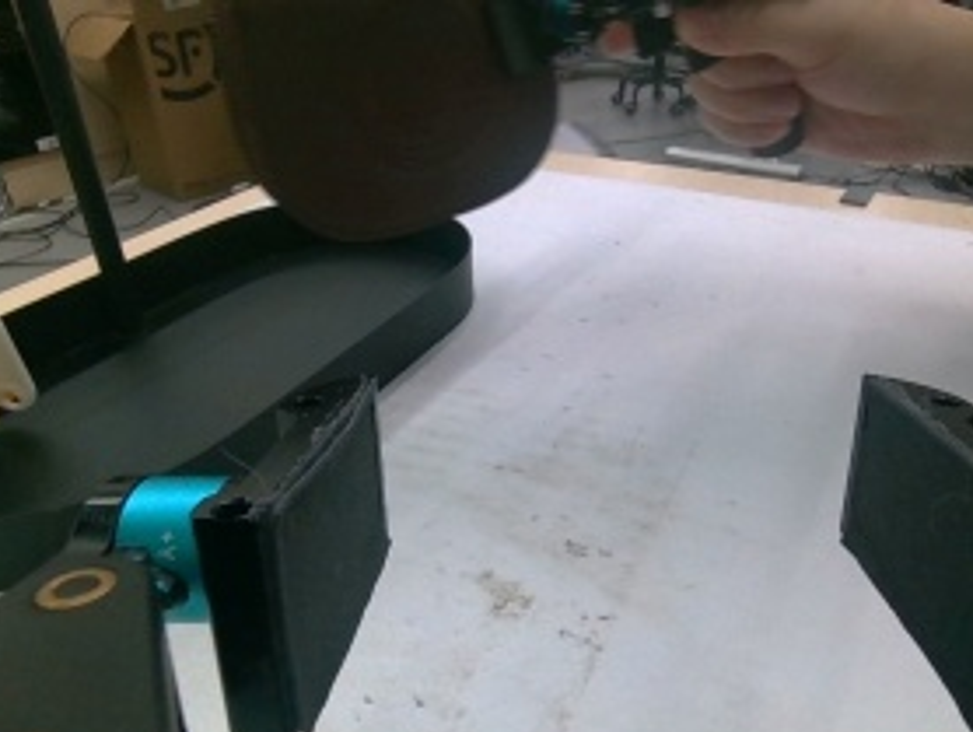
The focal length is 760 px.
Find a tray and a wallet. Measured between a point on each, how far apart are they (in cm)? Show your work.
Tray: pixel (159, 404), depth ~ 32.5 cm
Wallet: pixel (369, 106), depth ~ 23.9 cm
Offset across the image ~ 14.4 cm
Depth offset = 32.5 - 23.9 = 8.6 cm
Distance = sqrt(offset across the image**2 + depth offset**2) = sqrt(14.4**2 + 8.6**2) = 16.8 cm
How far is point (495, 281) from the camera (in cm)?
42.8
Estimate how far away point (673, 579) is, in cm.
24.4
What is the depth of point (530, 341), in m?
0.372
